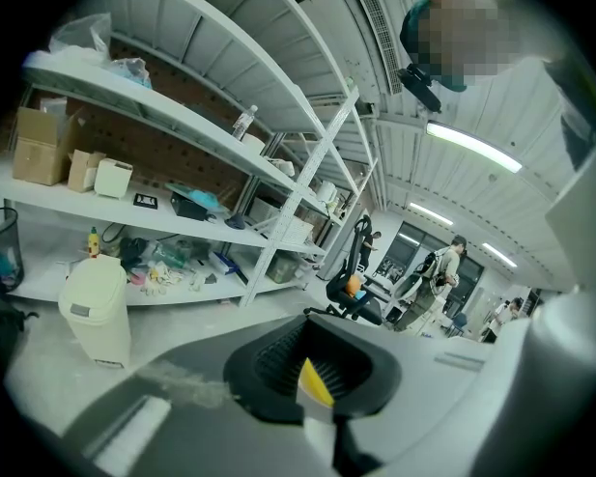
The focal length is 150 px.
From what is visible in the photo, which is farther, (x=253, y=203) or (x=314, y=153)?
(x=253, y=203)

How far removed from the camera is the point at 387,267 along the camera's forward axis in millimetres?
4440

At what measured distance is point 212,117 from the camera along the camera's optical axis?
43.0 cm

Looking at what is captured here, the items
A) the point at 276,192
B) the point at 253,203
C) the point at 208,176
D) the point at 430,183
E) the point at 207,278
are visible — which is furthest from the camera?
the point at 430,183

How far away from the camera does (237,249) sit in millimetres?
1468

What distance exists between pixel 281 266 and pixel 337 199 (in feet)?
3.012

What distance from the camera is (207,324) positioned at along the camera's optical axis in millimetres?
752

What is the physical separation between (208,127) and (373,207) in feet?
16.972

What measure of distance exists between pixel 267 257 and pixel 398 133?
108.04 inches

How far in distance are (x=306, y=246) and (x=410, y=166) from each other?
284.7 centimetres

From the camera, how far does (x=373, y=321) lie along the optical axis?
3.143ft

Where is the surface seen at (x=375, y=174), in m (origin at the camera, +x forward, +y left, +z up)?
(2.797, -1.668, 1.406)

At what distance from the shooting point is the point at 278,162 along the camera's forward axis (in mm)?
852

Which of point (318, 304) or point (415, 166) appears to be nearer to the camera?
point (318, 304)

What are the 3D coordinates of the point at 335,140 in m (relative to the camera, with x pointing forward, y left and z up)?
(1.491, -0.433, 1.149)

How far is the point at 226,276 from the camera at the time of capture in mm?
1015

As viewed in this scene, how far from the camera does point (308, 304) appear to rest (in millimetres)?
1556
